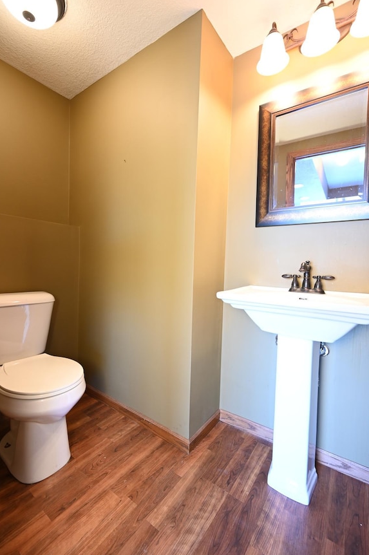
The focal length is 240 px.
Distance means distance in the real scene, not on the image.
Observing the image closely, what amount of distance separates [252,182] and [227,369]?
119cm

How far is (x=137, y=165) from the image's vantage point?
1.49m

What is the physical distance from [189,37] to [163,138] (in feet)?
1.70

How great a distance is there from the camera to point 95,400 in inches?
71.0

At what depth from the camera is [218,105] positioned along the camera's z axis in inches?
55.0

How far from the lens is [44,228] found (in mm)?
1719

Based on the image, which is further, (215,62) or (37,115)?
(37,115)

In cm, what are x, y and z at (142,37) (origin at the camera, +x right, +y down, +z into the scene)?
(-25, -140, 138)

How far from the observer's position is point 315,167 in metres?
1.29

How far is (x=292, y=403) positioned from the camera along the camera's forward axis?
111cm

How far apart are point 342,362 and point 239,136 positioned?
140 centimetres

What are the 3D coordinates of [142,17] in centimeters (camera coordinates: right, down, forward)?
(-22, -138, 126)

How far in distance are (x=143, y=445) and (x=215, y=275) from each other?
1054mm

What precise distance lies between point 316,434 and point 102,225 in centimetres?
180

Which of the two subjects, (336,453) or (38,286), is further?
(38,286)

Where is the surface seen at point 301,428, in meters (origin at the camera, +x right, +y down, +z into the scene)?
(0.51, 0.66, 1.10)

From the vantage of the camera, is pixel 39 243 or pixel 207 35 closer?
pixel 207 35

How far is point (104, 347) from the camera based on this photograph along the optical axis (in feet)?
5.77

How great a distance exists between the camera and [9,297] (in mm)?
1384

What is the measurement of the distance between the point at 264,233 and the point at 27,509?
171 centimetres

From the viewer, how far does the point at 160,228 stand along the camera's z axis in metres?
1.41
